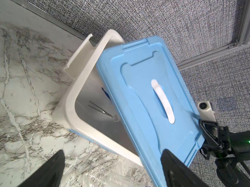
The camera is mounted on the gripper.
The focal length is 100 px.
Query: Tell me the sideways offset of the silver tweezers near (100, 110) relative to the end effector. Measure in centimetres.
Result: The lateral offset of the silver tweezers near (100, 110) from the gripper fingertips is 3.8 cm to the left.
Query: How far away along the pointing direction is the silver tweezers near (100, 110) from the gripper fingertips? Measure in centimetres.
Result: Looking down the gripper's axis, the fingertips are behind the silver tweezers near (100, 110) by 25.6 cm.
